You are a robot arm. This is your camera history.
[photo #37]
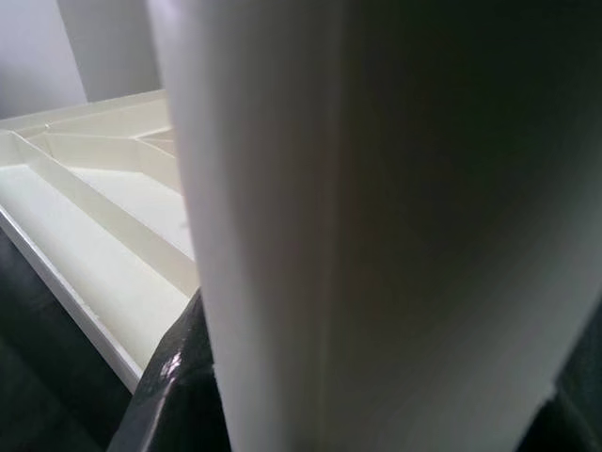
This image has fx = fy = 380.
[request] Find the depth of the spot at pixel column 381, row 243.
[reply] Close to 5.0 cm.
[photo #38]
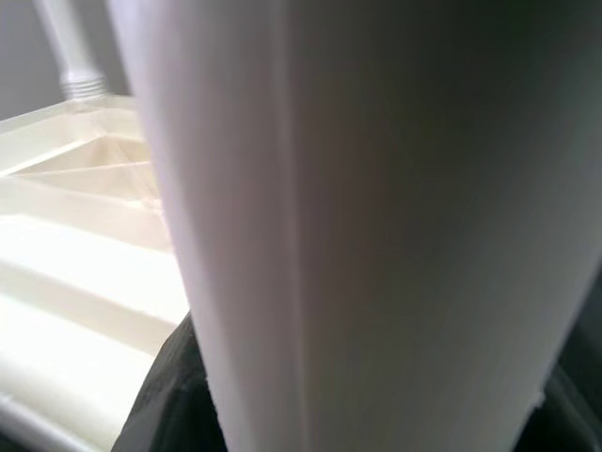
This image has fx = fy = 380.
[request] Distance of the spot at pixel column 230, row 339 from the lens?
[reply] 6.2 cm, roughly.
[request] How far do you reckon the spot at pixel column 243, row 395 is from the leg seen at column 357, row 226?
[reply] Estimated: 4.0 cm.
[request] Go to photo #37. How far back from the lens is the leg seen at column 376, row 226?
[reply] Somewhere near 4.9 cm.
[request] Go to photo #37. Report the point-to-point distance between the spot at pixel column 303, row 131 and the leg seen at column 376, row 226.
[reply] 1.6 cm
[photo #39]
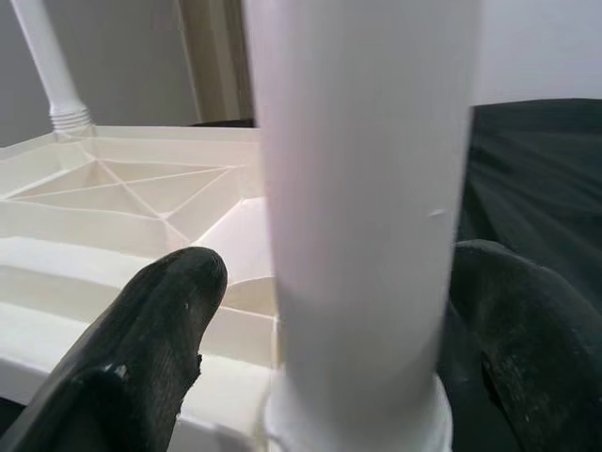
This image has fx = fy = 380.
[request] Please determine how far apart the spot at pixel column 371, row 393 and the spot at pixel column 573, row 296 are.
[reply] About 4.1 cm apart.
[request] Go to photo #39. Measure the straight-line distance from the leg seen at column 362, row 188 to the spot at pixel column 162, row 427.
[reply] The distance is about 5.3 cm.
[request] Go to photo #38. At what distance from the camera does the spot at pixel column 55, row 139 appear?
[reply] The depth is 34.7 cm.
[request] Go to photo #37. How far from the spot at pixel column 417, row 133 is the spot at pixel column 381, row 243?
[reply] approx 1.5 cm
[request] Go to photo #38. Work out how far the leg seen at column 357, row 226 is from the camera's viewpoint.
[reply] Looks like 4.6 cm.
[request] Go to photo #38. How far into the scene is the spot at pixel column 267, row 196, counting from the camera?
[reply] About 4.7 cm.
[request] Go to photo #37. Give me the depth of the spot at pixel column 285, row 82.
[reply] The spot at pixel column 285, row 82 sits about 5.1 cm away.
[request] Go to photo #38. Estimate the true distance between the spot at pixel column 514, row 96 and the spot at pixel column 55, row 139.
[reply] It comes to 39.8 cm.
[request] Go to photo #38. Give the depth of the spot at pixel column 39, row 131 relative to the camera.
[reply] Roughly 36.5 cm from the viewpoint.
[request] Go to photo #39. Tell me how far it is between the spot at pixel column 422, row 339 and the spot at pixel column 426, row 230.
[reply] It comes to 2.4 cm.
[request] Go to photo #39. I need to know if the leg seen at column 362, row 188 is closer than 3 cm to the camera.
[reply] No
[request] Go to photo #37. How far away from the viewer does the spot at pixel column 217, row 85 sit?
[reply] 5.9 cm.
